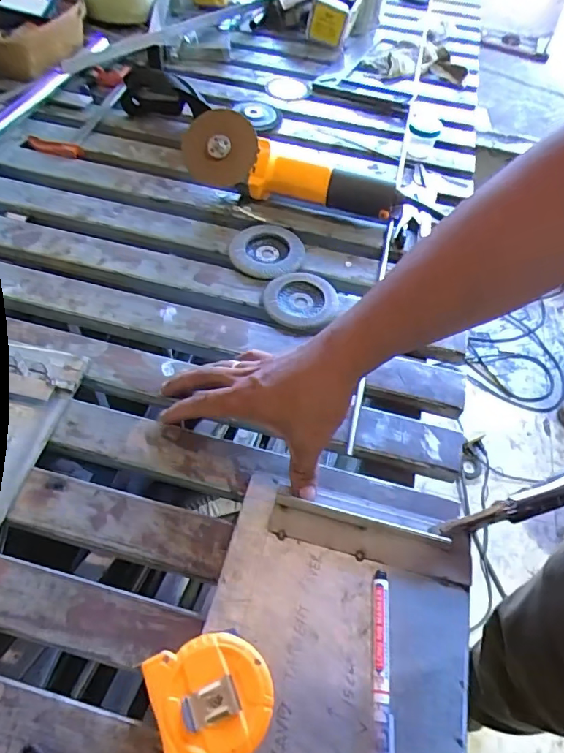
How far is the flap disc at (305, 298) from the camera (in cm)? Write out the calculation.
Edges: (262, 302), (339, 302)
Real size ≈ 9.1 cm
Size in the image = 339 - 262 = 77 px
Focal length ≈ 490 px
Depth = focal length * real size / size in the image = 490 * 9.1 / 77 = 57.9 cm
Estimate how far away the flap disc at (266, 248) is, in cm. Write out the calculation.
Edges: (228, 252), (305, 252)
Real size ≈ 9.8 cm
Size in the image = 305 - 228 = 77 px
Depth = focal length * real size / size in the image = 490 * 9.8 / 77 = 62.4 cm
